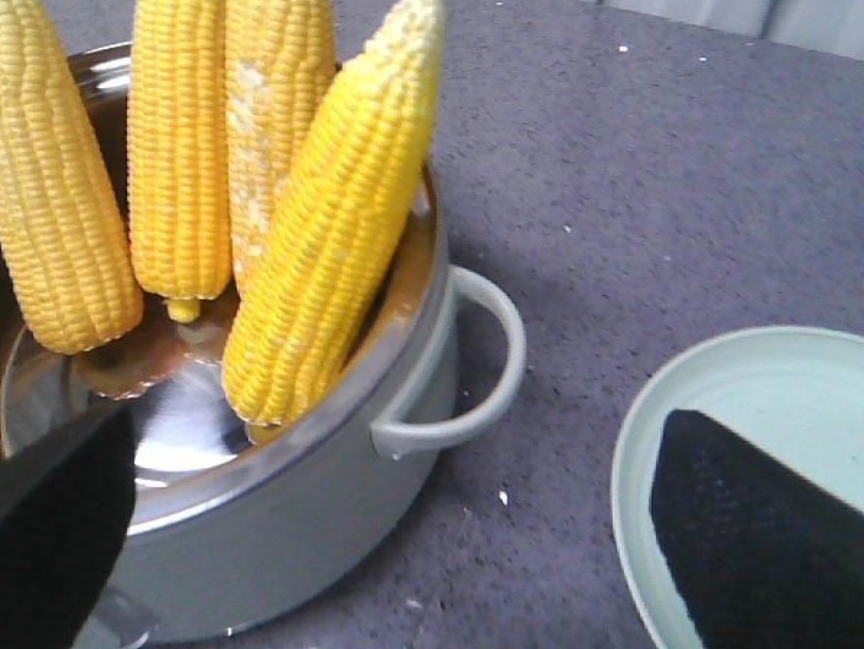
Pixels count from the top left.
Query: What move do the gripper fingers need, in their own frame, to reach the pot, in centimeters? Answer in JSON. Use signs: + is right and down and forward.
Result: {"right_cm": -5.0, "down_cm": 8.4, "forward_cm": 8.2}
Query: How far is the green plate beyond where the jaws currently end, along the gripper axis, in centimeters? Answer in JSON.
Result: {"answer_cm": 20.6}
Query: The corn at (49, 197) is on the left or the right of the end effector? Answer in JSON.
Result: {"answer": "left"}
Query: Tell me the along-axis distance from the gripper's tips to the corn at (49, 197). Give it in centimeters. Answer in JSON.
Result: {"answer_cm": 19.4}
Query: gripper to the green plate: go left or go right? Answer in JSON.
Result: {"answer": "right"}
